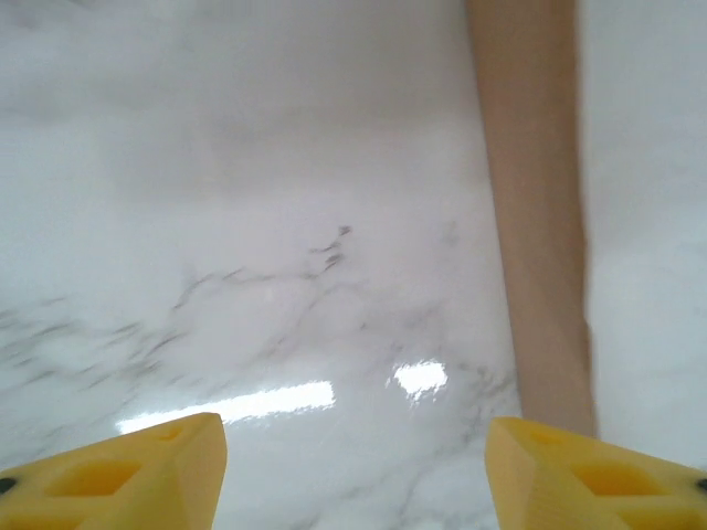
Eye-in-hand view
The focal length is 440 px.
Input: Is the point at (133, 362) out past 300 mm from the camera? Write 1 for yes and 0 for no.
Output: 0
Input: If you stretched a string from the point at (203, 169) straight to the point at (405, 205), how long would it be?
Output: approximately 66 mm
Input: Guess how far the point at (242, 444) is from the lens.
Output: approximately 167 mm
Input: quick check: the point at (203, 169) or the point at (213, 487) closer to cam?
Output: the point at (213, 487)
